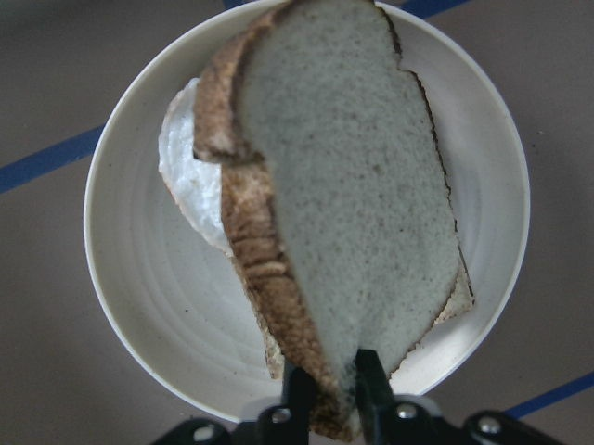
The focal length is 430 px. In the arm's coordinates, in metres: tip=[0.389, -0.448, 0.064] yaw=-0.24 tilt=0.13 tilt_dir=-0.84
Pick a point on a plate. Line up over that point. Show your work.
Plate: pixel (176, 306)
Going straight down, the gripper lands at: (330, 377)
Offset right in the image ≈ -0.064 m
Offset up in the image ≈ 0.010 m
Image right, in the arm's axes = (cos(yaw), sin(yaw)) = (cos(-0.24), sin(-0.24)) = (0.971, -0.238)
Image up, in the arm's axes = (-sin(yaw), cos(yaw)) = (0.238, 0.971)
Move = offset right × image right + offset up × image up = -0.064 × (0.971, -0.238) + 0.010 × (0.238, 0.971) = (-0.060, 0.025) m
New position = tip + move = (0.389, -0.448) + (-0.060, 0.025) = (0.329, -0.423) m
Distance to move = √((-0.060)² + 0.025²) = 0.065 m
Lined up before moving (within 0.02 m)? 0.065 ≥ 0.02, so no
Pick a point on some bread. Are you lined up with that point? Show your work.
Bread: pixel (339, 222)
Going straight down, the gripper lands at: (330, 377)
Offset right in the image ≈ 0.002 m
Offset up in the image ≈ 0.061 m
Image right, in the arm's axes = (cos(yaw), sin(yaw)) = (cos(-0.24), sin(-0.24)) = (0.971, -0.238)
Image up, in the arm's axes = (-sin(yaw), cos(yaw)) = (0.238, 0.971)
Move = offset right × image right + offset up × image up = 0.002 × (0.971, -0.238) + 0.061 × (0.238, 0.971) = (0.016, 0.059) m
New position = tip + move = (0.389, -0.448) + (0.016, 0.059) = (0.405, -0.389) m
Distance to move = √(0.016² + 0.059²) = 0.061 m
Lined up (within 0.02 m)? 0.061 ≥ 0.02, so no
